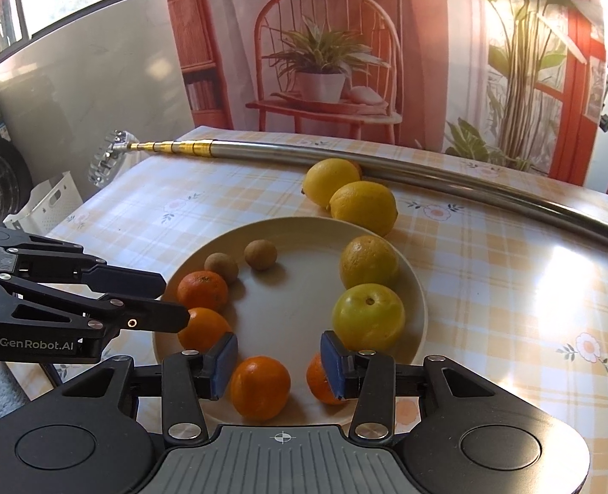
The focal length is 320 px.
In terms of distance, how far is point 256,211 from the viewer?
36.2 centimetres

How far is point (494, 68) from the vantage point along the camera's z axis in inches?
20.58

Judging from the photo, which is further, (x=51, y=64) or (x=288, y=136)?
(x=51, y=64)

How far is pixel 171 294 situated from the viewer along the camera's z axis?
234 millimetres

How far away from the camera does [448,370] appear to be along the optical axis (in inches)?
3.13

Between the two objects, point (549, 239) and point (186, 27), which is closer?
point (549, 239)

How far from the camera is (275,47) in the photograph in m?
0.74

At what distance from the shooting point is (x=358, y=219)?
0.922ft

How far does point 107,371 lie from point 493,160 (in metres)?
0.81

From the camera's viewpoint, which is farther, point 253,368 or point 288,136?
point 288,136

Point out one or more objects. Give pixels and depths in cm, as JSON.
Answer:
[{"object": "orange", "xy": [261, 388], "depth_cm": 15.9}]

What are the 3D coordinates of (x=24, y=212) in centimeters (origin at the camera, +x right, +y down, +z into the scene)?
(-110.8, -15.9, 90.0)

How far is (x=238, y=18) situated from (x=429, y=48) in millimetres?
524

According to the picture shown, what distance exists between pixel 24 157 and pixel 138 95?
0.65 metres

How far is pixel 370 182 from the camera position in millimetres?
293

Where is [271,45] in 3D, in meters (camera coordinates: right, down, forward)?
(-0.077, -0.557, 0.745)

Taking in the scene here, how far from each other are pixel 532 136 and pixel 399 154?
40.4 cm

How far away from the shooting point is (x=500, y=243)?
0.29 m
